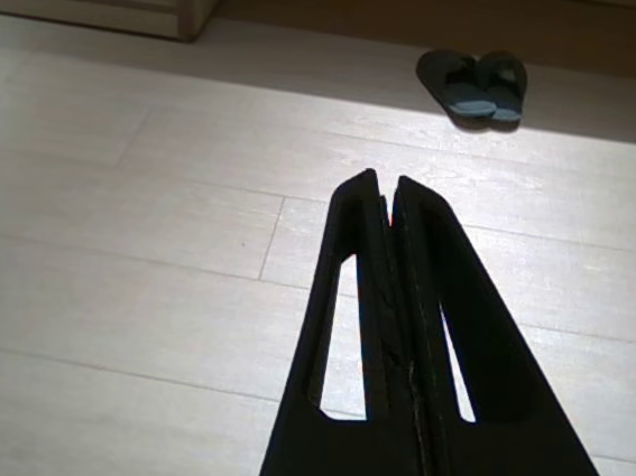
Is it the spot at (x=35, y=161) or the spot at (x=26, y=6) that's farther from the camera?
the spot at (x=26, y=6)
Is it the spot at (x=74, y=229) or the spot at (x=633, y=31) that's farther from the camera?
the spot at (x=633, y=31)
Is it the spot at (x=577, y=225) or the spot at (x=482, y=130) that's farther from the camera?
the spot at (x=482, y=130)
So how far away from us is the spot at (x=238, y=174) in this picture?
1.21 meters
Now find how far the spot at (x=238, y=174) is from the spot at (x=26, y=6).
0.70 meters
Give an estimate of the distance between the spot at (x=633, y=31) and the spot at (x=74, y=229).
1.38 meters
